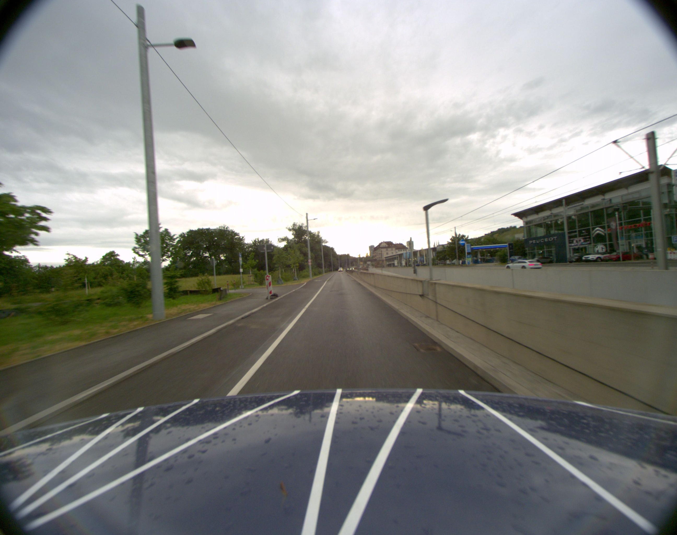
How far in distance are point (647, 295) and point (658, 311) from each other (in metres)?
0.64

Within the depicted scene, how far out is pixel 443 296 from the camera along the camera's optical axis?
17.5 feet

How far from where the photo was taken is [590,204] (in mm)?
40721

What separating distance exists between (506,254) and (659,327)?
56838 millimetres

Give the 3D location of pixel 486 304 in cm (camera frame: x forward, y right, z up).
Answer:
(371, 228, -53)

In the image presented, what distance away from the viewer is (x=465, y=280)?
2235 centimetres

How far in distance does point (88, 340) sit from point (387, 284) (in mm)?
10479

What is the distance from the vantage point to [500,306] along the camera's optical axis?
133 inches

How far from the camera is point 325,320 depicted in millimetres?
7639

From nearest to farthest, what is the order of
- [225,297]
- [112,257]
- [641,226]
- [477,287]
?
[225,297] < [477,287] < [641,226] < [112,257]

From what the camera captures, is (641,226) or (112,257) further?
(112,257)

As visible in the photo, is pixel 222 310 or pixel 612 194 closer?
pixel 222 310

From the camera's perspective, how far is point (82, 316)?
30.6 ft

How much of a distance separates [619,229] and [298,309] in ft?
173

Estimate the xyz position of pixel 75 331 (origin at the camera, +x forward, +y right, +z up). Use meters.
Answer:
(7.36, -8.18, -1.90)

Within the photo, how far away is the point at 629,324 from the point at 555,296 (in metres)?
3.37

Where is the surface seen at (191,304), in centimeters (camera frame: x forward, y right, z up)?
(1248, -780, -178)

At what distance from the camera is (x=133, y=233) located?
48.7 ft

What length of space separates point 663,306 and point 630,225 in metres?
42.3

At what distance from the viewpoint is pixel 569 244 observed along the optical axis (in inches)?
1605

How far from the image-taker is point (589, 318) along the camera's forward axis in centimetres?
1127

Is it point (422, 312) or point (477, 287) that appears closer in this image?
point (422, 312)

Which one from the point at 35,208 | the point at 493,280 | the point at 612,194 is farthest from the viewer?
the point at 612,194
